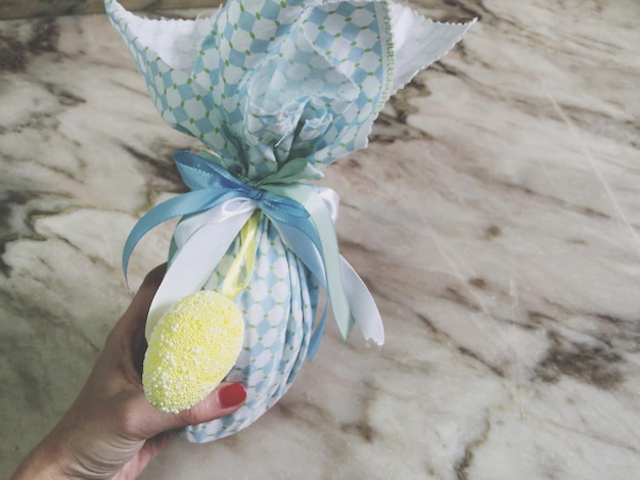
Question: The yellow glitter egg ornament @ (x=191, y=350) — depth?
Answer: 0.464 metres

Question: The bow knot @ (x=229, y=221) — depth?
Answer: 0.507 metres

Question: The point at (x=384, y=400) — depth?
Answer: 0.602 metres

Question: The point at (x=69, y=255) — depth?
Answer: 0.650 metres

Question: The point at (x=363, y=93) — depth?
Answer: 0.481 metres

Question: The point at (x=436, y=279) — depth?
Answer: 0.653 metres

